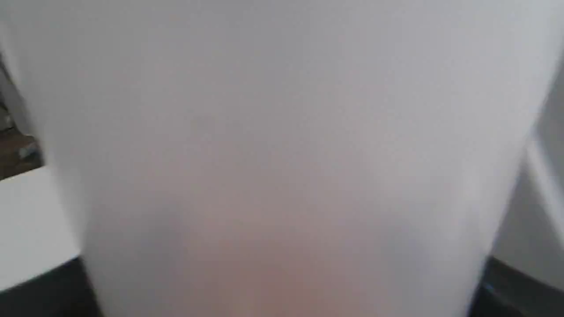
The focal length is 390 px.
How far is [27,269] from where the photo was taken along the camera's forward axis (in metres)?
0.55

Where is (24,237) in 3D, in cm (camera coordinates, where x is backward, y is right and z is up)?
(-61.5, -40.3, -13.8)

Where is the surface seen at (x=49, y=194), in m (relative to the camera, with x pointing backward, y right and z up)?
(-0.740, -0.437, -0.086)

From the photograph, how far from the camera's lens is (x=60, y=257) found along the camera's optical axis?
0.58m

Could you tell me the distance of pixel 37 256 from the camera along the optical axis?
0.58m

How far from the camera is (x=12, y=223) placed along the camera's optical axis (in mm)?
642

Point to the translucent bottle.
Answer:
[282, 154]

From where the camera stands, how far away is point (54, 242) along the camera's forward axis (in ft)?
2.01

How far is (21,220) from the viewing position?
0.66m

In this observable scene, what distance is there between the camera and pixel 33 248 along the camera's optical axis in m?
0.59

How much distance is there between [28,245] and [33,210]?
0.10 metres

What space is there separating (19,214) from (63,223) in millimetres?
80

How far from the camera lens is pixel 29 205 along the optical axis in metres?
0.70
